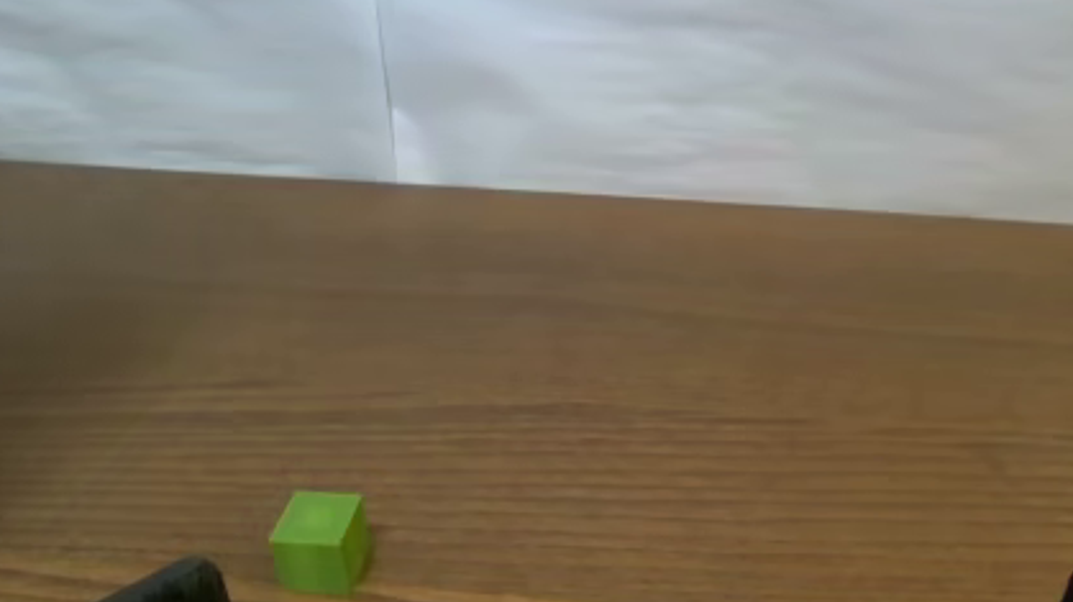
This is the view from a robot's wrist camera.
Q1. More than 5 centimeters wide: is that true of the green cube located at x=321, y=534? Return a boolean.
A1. false

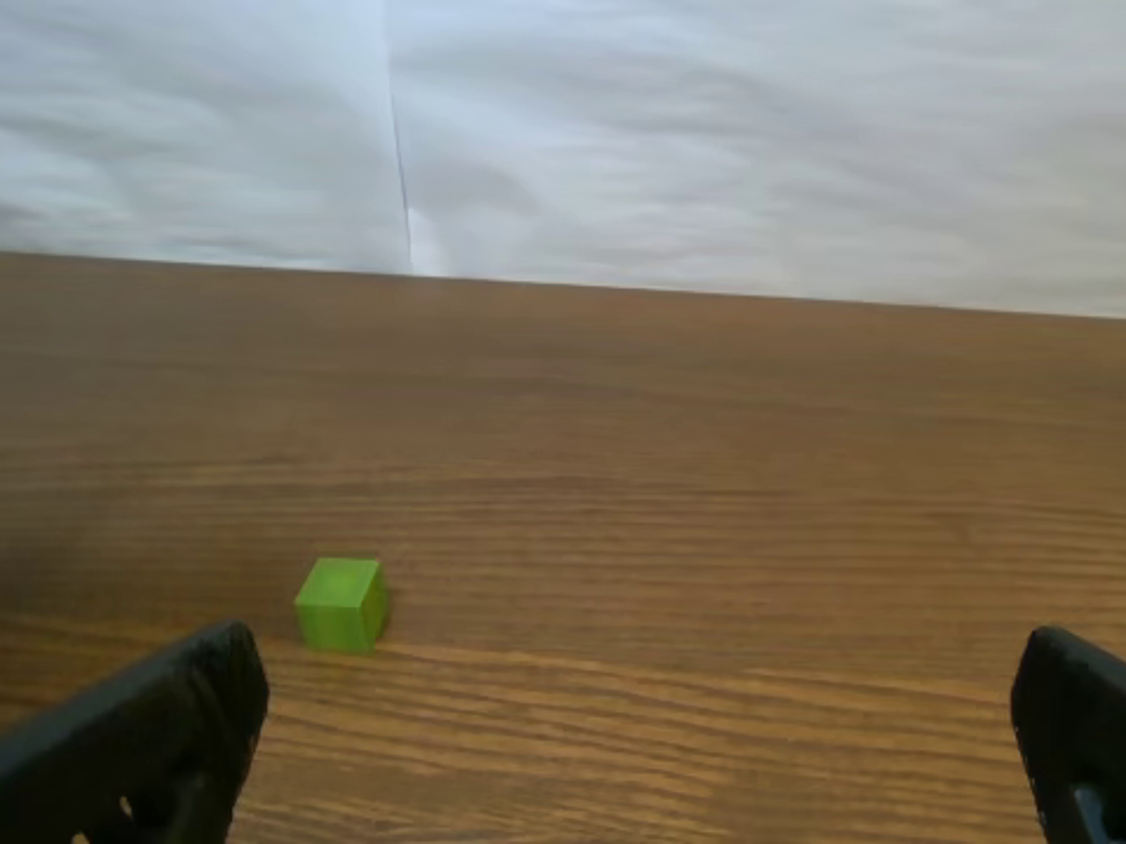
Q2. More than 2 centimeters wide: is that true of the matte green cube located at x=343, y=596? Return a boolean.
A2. true

